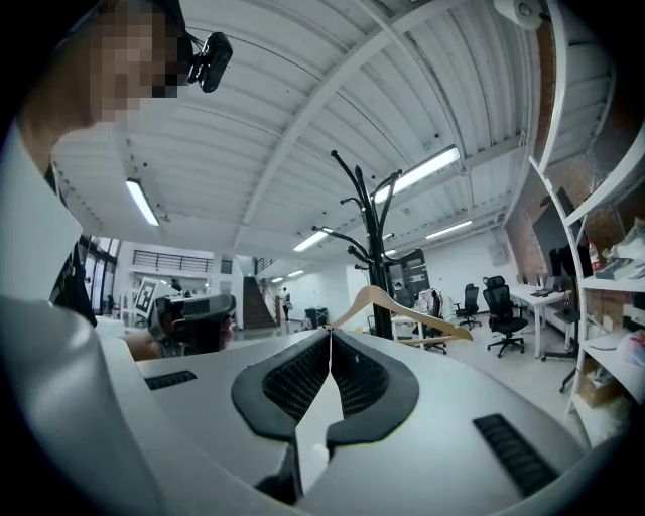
Question: Which lies at a shorter distance from the camera: the spot at pixel x=364, y=211 or the spot at pixel x=290, y=217? Answer in a sentence.
Answer: It's the spot at pixel x=364, y=211.

Question: Of the spot at pixel x=242, y=190 and the spot at pixel x=286, y=147, which sits deeper in the scene? Tell me briefly.
Answer: The spot at pixel x=242, y=190, by depth.

Question: From where this photo was taken, how far away is the spot at pixel x=198, y=239? Roughly is fine. Answer in a sentence.
Answer: That's 3.3 m.

Question: Seen from the camera, which is farther off, the spot at pixel x=454, y=343 or the spot at pixel x=391, y=188? Tell me briefly.
Answer: Looks like the spot at pixel x=454, y=343.

Question: How far would I have to move to get from the spot at pixel x=391, y=188 to the spot at pixel x=286, y=147 in a straight line? Roughly is fine. Answer in a sentence.
Answer: That's roughly 1.5 m.

Question: Measure the spot at pixel x=364, y=211 to the spot at pixel x=198, y=239, straight line. Roughly is fine. Tell me briefly.
Answer: Around 4.6 m.

